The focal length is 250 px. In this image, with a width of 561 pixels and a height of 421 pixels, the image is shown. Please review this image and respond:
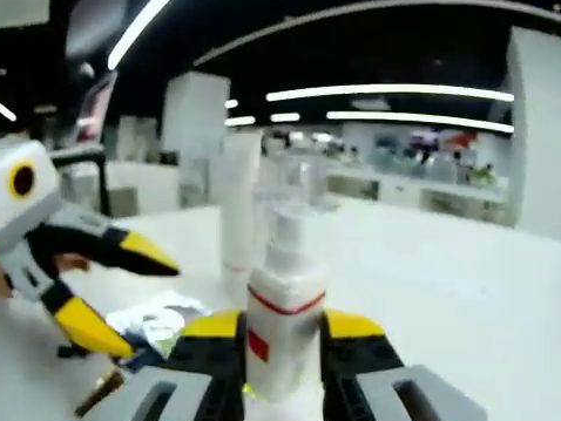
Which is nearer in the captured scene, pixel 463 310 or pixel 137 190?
pixel 463 310

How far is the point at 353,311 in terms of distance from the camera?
265 mm

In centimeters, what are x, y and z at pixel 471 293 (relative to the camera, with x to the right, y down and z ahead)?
(28.8, 12.9, 28.1)

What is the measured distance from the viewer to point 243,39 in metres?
3.094

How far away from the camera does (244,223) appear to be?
0.276 m

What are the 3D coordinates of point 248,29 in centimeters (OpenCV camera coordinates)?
(-49.3, -266.3, 295.6)

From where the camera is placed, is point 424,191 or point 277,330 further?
point 424,191

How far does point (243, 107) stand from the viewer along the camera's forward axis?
5.323m

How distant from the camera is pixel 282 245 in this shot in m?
0.093

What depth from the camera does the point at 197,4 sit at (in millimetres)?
2262

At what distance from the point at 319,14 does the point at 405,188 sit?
2264 mm

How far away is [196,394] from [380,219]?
73.7 centimetres

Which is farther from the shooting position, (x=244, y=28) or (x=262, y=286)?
(x=244, y=28)

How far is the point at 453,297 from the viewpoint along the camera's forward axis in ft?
0.916

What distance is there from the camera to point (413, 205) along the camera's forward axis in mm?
2056

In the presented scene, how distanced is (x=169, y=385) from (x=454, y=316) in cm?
31.9

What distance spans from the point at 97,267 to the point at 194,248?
17.6 cm

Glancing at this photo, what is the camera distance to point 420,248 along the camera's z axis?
48.0 centimetres

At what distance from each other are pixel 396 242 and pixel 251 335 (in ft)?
1.617

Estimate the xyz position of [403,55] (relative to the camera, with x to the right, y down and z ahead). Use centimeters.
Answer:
(183.7, -232.8, 288.6)

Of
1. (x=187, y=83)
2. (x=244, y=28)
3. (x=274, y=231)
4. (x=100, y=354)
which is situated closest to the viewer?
(x=274, y=231)

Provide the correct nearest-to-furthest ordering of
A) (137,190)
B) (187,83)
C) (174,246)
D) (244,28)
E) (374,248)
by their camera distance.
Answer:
(174,246), (374,248), (137,190), (244,28), (187,83)

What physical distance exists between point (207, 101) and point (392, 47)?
3372 millimetres
